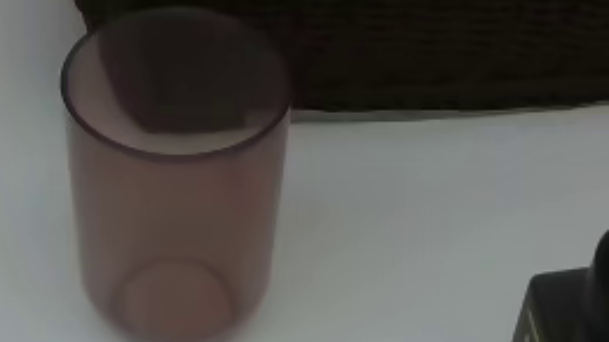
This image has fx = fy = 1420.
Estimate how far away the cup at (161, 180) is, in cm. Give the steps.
Real size ≈ 6.3 cm
Edge pixels: (71, 180), (279, 180)
Size in pixels = 279 - 71 = 208 px
Distance = focal length × real size / size in pixels = 1420 × 6.3 / 208 = 43.0 cm
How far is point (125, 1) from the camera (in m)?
0.476
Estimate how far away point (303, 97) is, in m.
0.534
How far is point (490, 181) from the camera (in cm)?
53.2
